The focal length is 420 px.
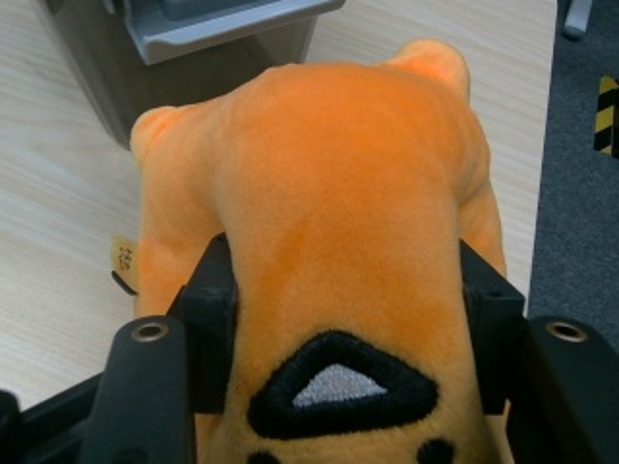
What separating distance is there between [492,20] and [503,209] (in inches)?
7.80

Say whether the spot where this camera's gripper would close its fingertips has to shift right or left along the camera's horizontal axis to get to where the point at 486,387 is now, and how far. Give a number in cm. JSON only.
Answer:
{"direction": "right", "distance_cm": 2.7}

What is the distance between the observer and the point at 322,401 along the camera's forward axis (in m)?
0.065

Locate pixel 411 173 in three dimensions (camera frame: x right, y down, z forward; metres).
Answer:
(0.018, -0.011, 0.076)

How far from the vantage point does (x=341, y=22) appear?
33.8 cm

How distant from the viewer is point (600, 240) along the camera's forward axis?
106.8 centimetres

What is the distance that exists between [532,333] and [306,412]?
39mm

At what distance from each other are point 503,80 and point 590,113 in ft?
3.952

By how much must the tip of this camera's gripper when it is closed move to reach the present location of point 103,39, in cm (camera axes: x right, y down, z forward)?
(-9.2, -8.7, 6.0)

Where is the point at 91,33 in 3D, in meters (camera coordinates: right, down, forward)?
(-0.090, -0.082, 0.170)

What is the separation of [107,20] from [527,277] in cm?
25.3

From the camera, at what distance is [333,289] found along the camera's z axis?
0.070 m

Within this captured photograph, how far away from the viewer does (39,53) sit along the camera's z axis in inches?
10.97

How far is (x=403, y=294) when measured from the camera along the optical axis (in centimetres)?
6.9

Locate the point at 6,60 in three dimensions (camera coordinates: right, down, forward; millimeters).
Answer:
(-202, -114, 272)

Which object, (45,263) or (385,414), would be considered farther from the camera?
(45,263)

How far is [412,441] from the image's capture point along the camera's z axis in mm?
64

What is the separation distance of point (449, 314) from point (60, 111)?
277 millimetres

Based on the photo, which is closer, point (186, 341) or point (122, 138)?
point (186, 341)

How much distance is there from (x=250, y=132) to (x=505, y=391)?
67mm

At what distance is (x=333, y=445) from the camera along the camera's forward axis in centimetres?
6.4

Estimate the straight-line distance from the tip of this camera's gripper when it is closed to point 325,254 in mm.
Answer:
42

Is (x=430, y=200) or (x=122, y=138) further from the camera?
(x=122, y=138)

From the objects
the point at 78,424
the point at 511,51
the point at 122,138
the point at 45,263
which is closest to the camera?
the point at 78,424

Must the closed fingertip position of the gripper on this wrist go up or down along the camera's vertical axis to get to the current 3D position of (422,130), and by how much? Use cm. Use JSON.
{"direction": "up", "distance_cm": 2.6}

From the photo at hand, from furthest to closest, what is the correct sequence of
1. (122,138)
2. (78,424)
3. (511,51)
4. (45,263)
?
(511,51) > (122,138) > (45,263) > (78,424)

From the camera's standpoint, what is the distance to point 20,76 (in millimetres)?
267
